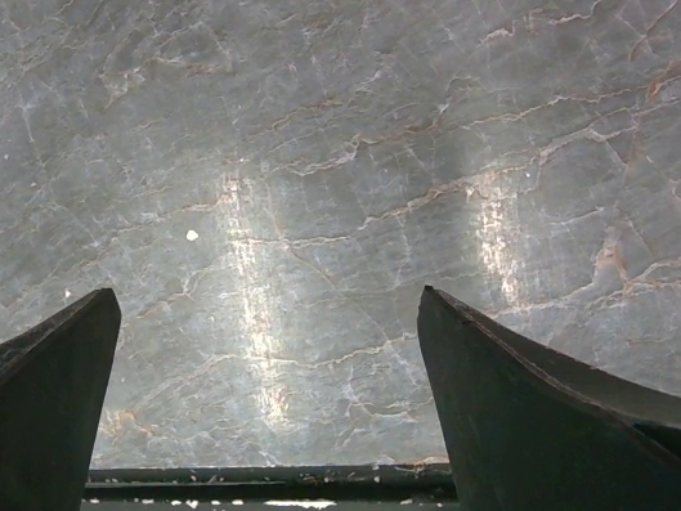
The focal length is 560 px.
Input: How much distance separates the camera from the surface at x=34, y=353?
Output: Roughly 9.5 cm from the viewpoint.
Input: The surface at x=540, y=149 further away than the surface at x=86, y=238?
Output: no
Input: What's the depth of the surface at x=231, y=321 in this frame?
Output: I'd say 33.1 cm.
Input: At what distance from the camera does the surface at x=278, y=278 appear?
Output: The camera is 32.1 cm from the surface at x=278, y=278.
Input: What depth does the camera see the surface at x=158, y=94 at?
Output: Estimated at 31.0 cm.
Input: I'd like to know the distance between the surface at x=231, y=321 and the surface at x=34, y=353.
Output: Close to 23.8 cm.
